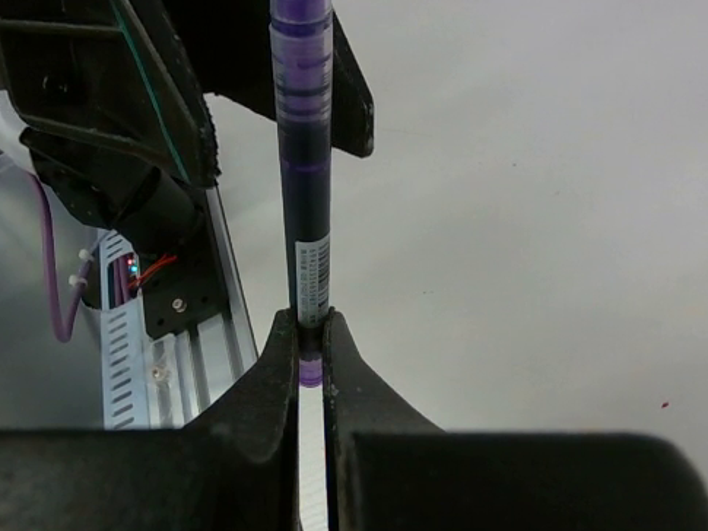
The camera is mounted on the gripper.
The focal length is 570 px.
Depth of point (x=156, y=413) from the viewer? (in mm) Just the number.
405
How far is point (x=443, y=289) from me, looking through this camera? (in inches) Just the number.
14.9
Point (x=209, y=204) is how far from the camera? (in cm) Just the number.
50.0
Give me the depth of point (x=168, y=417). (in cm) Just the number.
40.0
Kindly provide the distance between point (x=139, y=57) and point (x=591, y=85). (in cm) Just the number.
39.7
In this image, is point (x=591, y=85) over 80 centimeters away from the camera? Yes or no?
No.
